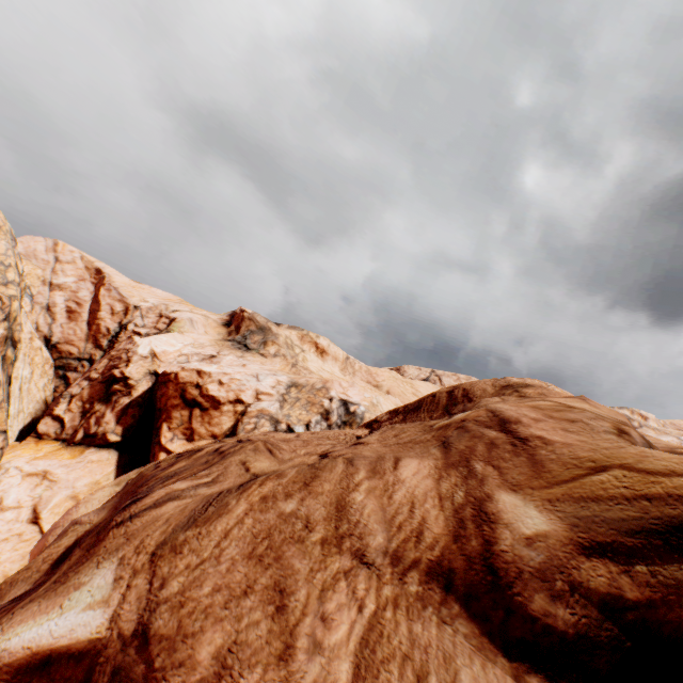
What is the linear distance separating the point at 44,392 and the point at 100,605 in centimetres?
3608

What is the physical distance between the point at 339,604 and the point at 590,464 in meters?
4.45

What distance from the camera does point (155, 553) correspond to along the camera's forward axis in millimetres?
5055

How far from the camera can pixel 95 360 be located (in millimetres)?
33875

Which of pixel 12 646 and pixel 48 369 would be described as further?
pixel 48 369

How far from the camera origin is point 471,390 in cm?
1303

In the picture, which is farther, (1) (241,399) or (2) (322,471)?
(1) (241,399)

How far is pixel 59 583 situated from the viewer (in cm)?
525

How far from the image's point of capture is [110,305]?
3531cm

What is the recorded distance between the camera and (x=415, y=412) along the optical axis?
13852 millimetres

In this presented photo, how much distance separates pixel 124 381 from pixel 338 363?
23.8m

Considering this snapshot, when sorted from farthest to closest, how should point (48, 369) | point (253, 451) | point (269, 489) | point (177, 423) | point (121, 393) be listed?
point (48, 369) → point (121, 393) → point (177, 423) → point (253, 451) → point (269, 489)

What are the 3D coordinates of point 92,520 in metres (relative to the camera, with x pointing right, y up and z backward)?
(-7.39, -5.30, -10.13)

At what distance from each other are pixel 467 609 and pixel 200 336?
36.2 m

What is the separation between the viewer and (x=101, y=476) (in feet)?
78.0

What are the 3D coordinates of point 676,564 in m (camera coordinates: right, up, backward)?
(4.03, -2.68, -4.11)

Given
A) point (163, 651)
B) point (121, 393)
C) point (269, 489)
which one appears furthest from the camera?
point (121, 393)

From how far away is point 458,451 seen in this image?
704 cm

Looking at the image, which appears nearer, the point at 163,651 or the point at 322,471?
the point at 163,651

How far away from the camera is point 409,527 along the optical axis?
512 cm

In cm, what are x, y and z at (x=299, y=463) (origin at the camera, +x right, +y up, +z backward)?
(-97, -282, -788)

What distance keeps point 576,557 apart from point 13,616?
7701 millimetres

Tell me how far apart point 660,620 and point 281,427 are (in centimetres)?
2247
